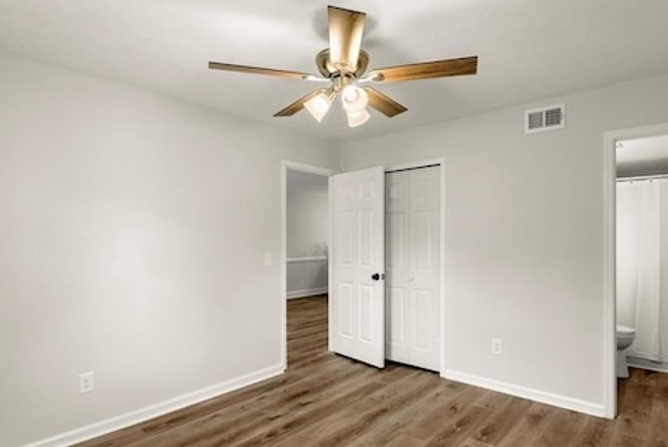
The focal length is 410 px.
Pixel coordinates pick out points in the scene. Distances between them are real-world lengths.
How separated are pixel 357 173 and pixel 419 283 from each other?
1.36 m

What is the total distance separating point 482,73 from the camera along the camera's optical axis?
112 inches

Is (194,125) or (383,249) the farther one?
(383,249)

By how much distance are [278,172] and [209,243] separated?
1.05m

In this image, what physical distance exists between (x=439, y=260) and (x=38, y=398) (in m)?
3.35

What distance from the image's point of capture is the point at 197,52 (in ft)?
8.21

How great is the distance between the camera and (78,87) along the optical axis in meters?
2.80

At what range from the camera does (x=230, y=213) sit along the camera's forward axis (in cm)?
366

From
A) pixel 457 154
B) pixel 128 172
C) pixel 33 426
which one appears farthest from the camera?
pixel 457 154

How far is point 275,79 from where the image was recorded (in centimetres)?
289

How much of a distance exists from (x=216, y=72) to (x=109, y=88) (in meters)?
0.82

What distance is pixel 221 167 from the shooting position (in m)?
3.61

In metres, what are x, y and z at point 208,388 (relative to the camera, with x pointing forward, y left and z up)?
(3.40, 1.07, -1.41)

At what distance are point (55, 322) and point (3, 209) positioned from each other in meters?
0.77

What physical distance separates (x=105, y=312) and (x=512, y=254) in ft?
10.6

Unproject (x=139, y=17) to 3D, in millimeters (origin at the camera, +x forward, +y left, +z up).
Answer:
(2127, 986, 1042)

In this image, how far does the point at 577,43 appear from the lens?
2.42 m

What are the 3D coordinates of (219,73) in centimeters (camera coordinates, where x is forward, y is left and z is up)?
(282, 77, 101)

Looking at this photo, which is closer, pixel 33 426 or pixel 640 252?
pixel 33 426

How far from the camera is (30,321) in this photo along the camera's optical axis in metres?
2.51

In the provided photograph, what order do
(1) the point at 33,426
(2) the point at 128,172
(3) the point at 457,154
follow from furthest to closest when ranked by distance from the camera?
(3) the point at 457,154 → (2) the point at 128,172 → (1) the point at 33,426

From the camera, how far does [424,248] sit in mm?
4157

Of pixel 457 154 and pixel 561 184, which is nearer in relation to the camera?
pixel 561 184
